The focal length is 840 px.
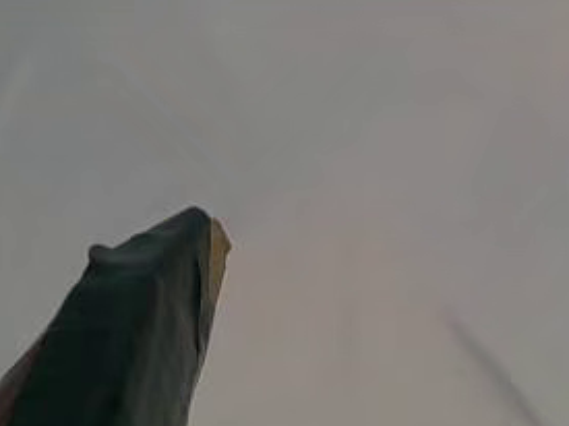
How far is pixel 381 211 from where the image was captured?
54.1cm

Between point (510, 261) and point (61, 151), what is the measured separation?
0.316m

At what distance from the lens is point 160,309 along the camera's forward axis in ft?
0.272

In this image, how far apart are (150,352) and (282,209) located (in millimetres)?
467

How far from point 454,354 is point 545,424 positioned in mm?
61

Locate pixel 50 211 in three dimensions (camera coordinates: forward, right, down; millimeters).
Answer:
(558, -149, -2)

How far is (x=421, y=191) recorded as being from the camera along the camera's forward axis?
55.4 centimetres

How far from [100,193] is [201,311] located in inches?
18.77

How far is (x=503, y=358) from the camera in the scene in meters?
0.459

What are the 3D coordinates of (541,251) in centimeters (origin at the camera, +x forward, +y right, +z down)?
(51.3, 16.1, 2.4)

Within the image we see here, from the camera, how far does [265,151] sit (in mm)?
588

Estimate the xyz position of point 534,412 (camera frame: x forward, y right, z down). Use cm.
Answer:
(43.5, 13.2, 10.5)

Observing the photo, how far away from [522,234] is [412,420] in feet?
0.501

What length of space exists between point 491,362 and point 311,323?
10.3 cm

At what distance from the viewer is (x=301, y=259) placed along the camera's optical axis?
517 millimetres

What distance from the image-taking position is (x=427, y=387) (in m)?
0.451

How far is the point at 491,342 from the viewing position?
0.467m

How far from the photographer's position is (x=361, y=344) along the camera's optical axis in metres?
0.472
